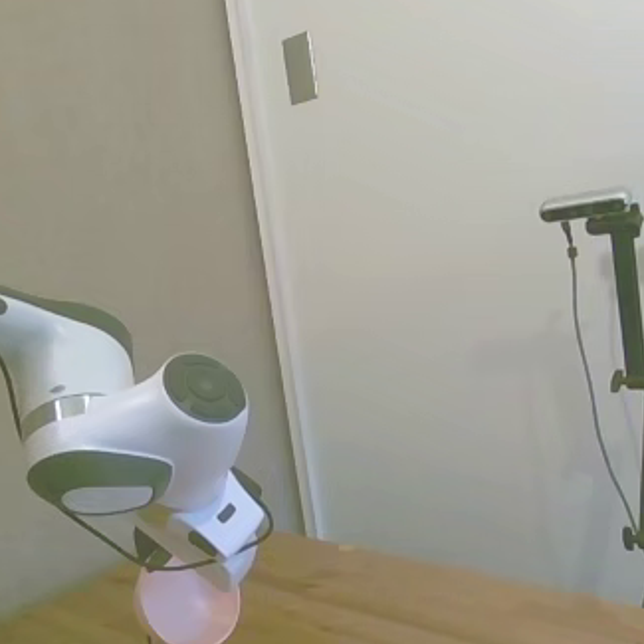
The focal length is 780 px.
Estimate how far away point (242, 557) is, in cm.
74.5
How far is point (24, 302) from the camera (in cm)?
61.9
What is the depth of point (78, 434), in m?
0.59
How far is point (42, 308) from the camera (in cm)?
63.2
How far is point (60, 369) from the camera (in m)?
0.62
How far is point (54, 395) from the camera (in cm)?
60.9
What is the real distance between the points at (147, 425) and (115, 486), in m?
0.05
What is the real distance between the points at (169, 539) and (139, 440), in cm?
20.3
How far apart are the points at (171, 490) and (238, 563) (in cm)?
12.0
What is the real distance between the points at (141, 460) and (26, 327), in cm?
14.2
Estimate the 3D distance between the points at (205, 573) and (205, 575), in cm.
0.4
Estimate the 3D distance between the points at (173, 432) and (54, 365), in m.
0.12
